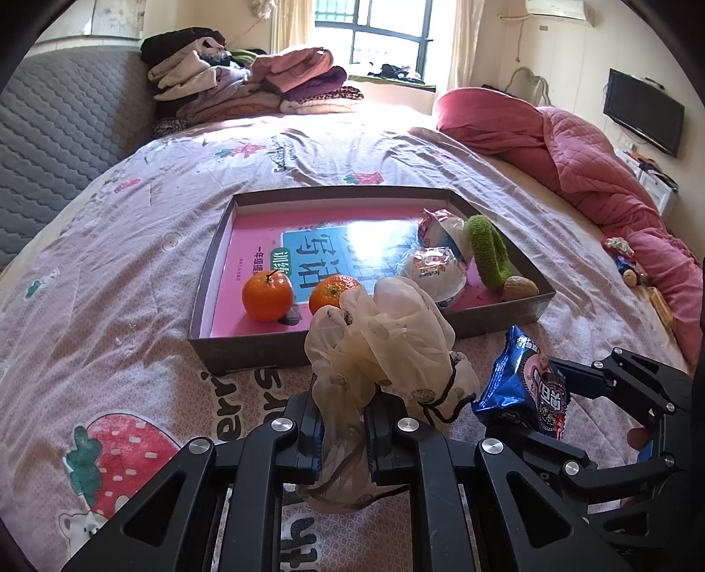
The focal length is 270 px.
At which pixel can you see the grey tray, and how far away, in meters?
[246, 352], 0.159 meters

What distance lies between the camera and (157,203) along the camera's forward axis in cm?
33.2

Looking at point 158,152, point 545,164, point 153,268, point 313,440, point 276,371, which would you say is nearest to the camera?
point 313,440

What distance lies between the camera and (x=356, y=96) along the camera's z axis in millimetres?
1016

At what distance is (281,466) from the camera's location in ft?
0.216

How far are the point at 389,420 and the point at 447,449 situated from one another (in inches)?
0.89

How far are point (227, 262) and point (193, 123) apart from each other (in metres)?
1.141

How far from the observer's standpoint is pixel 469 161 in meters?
0.554

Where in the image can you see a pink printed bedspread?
(110, 308)

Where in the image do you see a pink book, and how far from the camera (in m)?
(335,247), 0.274 m

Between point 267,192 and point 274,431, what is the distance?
0.303 meters

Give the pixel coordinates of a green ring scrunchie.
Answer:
(487, 251)

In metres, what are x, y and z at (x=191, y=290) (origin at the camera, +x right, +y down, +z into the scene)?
(-0.144, -0.010, 0.220)

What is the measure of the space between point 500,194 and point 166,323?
1.912ft

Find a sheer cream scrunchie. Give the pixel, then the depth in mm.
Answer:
(387, 335), 90 mm

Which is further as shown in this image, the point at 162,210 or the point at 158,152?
the point at 158,152

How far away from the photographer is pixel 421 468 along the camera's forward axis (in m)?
0.061

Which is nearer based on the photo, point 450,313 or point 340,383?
point 340,383

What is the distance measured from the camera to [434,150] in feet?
1.920

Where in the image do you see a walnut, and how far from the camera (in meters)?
[521, 288], 0.202 meters

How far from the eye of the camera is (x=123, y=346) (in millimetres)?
168

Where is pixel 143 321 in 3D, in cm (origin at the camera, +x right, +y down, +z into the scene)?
(-17.9, 1.7, 18.8)

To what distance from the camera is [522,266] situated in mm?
244
